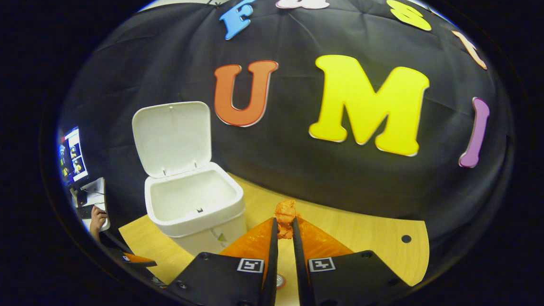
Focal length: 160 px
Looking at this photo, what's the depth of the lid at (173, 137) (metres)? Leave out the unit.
0.313
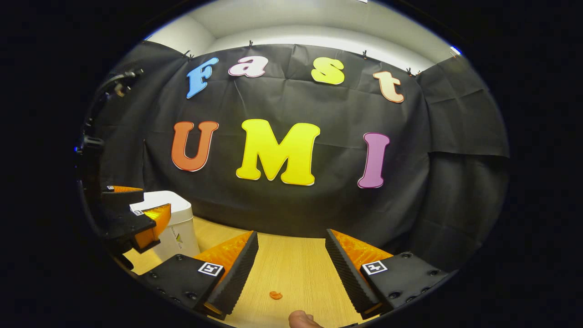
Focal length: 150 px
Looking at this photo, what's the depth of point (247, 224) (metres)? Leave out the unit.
0.692
